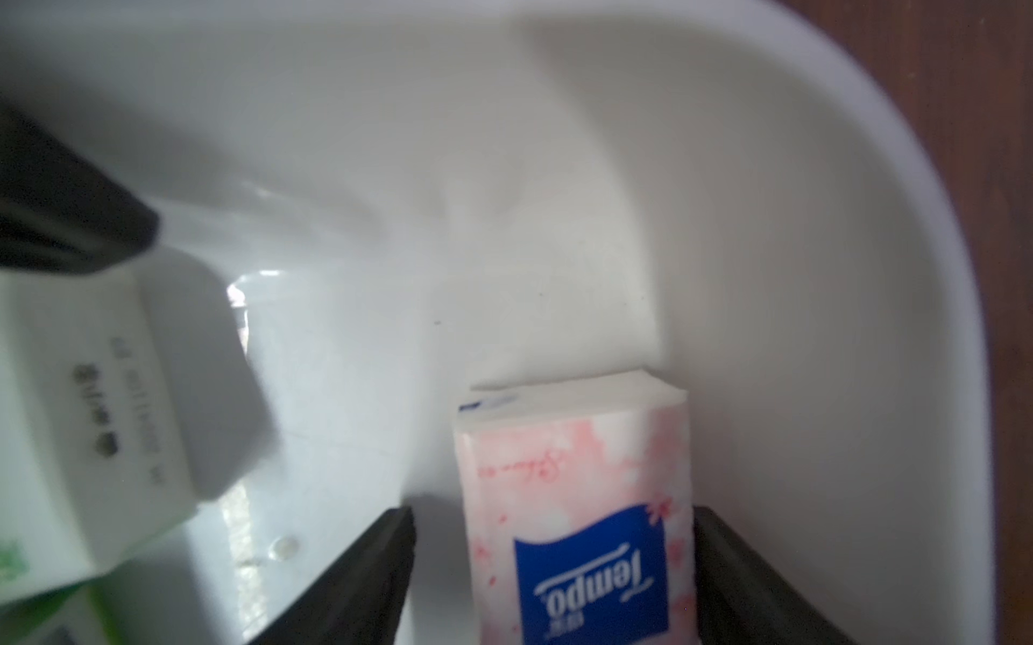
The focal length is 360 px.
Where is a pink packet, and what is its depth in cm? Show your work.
Position in the image: (572, 453)
Edges: (466, 517), (691, 506)
Span in the image = √((691 - 466)² + (517 - 506)²) = 225 px
Real span ≈ 4.8 cm
Depth = focal length × real span / span in the image = 360 × 4.8 / 225 = 7.7 cm
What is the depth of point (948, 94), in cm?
12.8
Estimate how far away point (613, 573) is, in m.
0.08
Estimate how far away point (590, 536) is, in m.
0.08
